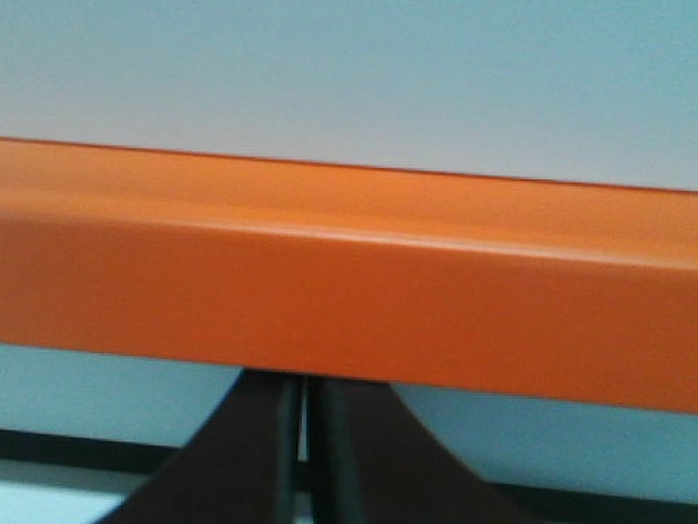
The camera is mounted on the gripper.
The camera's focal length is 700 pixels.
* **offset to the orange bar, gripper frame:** right 0.03 m / up 0.03 m / back 0.03 m
